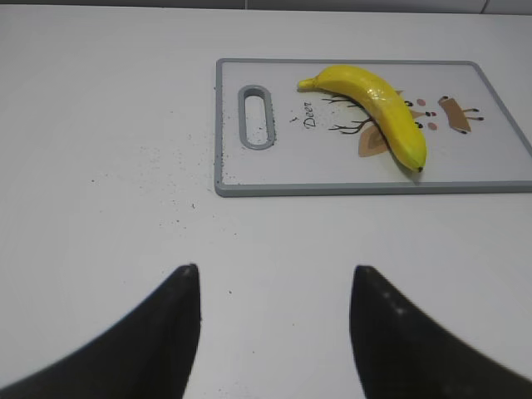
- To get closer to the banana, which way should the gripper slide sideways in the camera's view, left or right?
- right
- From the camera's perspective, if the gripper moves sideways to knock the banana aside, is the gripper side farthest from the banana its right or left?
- left
